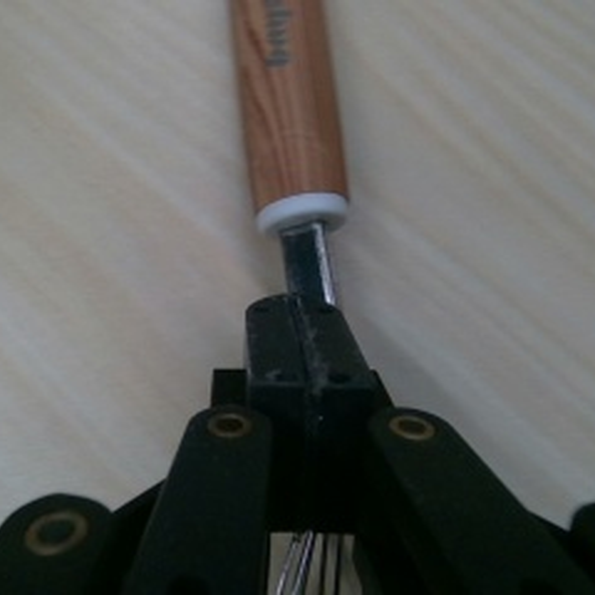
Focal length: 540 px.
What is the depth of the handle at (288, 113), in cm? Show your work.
Physical span ≈ 2.2 cm
Opposite edges: (244, 119), (335, 107)
Apparent span = √((335 − 244)² + (119 − 107)²) = 92 px
Distance = focal length × physical span / apparent span = 540 × 2.2 / 92 = 12.9 cm
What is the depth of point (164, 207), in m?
0.136
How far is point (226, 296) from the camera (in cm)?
13.2
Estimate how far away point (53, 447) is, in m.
0.123
